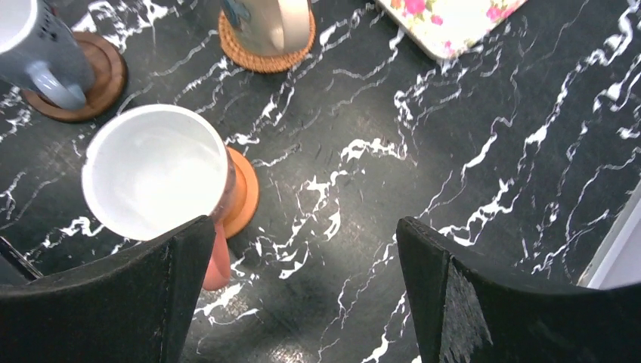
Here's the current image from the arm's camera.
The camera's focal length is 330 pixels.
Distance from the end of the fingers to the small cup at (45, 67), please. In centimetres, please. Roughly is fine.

About 23 centimeters

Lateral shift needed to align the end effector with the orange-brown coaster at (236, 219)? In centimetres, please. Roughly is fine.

Left 6 centimeters

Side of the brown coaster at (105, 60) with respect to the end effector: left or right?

Left

